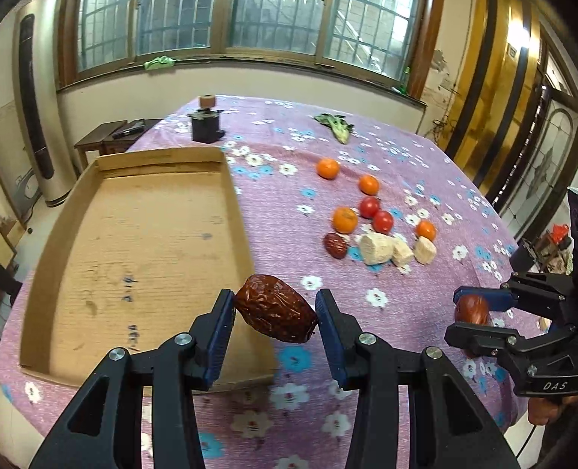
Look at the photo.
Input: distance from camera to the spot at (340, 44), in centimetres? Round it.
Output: Estimated at 115 centimetres.
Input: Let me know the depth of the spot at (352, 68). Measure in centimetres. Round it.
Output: Looks like 118 centimetres.
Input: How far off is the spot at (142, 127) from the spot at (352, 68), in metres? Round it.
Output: Somewhere around 1.36 metres.
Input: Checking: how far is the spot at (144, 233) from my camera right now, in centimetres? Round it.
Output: Roughly 22 centimetres from the viewpoint.
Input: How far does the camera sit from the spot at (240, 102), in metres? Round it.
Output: About 0.63 metres.
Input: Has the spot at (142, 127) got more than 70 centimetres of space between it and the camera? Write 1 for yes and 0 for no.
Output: 1
